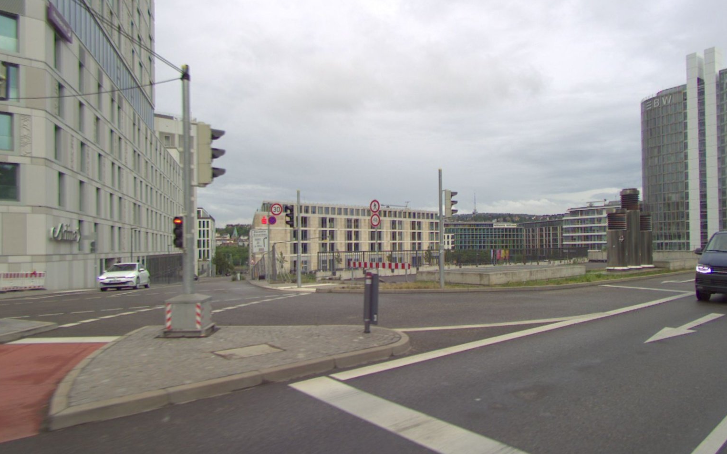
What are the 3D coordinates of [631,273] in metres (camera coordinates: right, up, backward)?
(12.30, -2.09, -22.05)

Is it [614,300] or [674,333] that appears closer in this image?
[674,333]

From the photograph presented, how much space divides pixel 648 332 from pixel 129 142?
53.0m

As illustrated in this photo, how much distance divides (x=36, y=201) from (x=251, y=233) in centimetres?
1302

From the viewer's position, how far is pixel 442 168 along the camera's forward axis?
16394 millimetres

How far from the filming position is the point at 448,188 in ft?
53.1

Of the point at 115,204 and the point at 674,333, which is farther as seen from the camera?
the point at 115,204

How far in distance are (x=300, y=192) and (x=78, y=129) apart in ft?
84.6

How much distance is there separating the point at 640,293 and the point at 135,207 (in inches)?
2024

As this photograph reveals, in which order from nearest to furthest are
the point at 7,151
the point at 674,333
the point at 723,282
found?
the point at 674,333 < the point at 723,282 < the point at 7,151

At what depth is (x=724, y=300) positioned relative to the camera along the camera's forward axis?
42.5 ft

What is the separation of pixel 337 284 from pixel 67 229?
73.0 feet

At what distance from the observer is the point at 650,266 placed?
1014 inches

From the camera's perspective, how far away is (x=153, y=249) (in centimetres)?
6334

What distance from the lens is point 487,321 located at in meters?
9.18

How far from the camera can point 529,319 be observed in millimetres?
9393

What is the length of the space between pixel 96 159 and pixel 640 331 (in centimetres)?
4139

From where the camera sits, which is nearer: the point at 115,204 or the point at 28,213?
the point at 28,213

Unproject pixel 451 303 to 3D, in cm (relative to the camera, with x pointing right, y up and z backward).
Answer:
(227, -190, -1227)

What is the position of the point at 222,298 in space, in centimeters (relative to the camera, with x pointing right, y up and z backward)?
(-460, -225, -1525)

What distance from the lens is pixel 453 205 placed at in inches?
640

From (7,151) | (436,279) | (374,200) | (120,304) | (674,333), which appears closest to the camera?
(674,333)

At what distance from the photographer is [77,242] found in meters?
33.4
